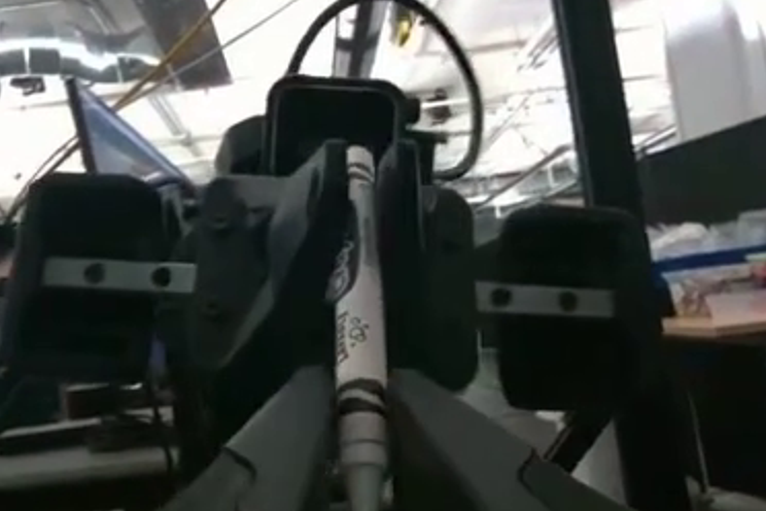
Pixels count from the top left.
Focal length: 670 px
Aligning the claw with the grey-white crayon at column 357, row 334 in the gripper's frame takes 0.0 cm to the left and 0.8 cm up.
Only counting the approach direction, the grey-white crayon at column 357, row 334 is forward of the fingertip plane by 0.7 cm.
